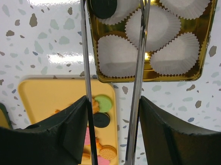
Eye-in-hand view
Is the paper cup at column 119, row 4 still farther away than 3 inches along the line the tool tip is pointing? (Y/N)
Y
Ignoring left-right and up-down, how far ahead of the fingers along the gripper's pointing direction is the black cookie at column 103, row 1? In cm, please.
14.4 centimetres forward.
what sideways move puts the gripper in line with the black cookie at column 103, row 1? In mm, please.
Approximately 16 millimetres to the left.
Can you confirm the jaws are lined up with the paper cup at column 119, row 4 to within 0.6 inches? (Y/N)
N
